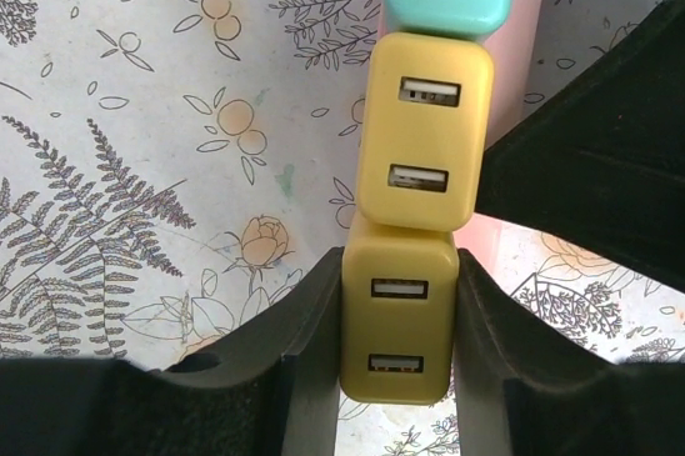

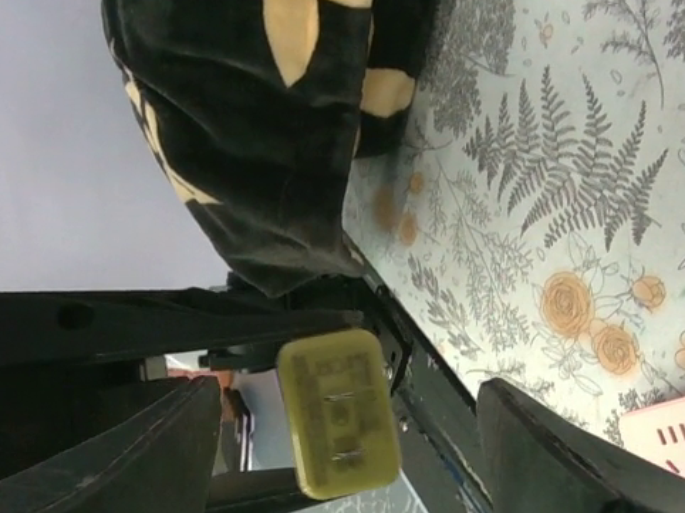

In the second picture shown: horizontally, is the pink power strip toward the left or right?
right

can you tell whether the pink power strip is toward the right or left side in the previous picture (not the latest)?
right

